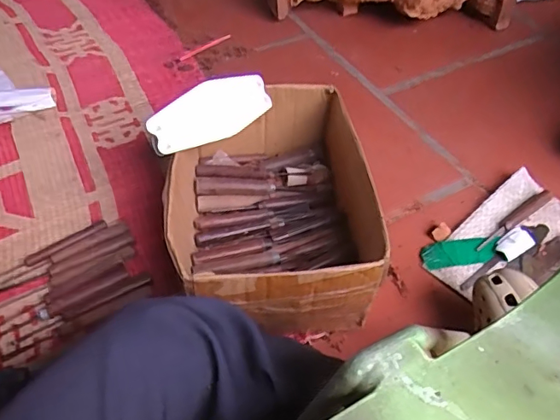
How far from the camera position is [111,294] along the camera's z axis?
2.141ft

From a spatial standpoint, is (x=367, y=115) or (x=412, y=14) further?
(x=412, y=14)

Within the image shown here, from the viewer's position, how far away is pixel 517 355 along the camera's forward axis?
38.4 centimetres

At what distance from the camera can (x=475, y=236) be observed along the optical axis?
74.8 centimetres

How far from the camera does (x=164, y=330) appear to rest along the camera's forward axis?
0.431 meters

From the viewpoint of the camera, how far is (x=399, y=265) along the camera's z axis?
0.710 meters

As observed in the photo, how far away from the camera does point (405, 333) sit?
0.376m

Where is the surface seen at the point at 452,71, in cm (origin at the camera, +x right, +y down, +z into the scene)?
(34.7, -28.0, 100.6)

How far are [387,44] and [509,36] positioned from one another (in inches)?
10.30

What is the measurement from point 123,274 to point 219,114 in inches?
9.84

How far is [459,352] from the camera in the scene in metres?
0.374

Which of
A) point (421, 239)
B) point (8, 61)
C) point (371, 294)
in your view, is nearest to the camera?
point (371, 294)

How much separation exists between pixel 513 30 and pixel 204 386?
3.376ft

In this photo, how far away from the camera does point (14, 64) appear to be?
985 millimetres

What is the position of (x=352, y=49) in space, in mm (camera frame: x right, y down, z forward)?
(163, -360, 1118)

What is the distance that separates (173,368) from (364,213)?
285 millimetres

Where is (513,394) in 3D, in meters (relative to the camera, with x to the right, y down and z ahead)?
(0.172, 0.136, 0.368)

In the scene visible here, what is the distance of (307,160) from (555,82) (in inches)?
24.49

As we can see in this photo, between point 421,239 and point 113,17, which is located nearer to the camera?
point 421,239

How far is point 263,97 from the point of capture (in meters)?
0.705

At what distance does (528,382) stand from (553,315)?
57 millimetres

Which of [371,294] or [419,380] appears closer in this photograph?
[419,380]

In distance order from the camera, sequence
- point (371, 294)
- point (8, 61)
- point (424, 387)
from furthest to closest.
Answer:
point (8, 61)
point (371, 294)
point (424, 387)
